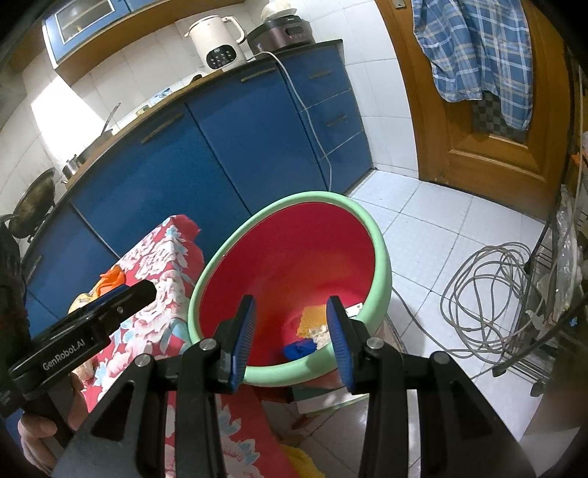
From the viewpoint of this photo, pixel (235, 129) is 68 cm away.
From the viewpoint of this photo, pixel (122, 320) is 12 cm away.
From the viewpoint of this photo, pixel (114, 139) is 44 cm away.
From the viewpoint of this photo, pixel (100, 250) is 52 cm away.
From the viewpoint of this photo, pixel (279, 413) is 55 cm away.
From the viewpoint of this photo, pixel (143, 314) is 26 cm away.
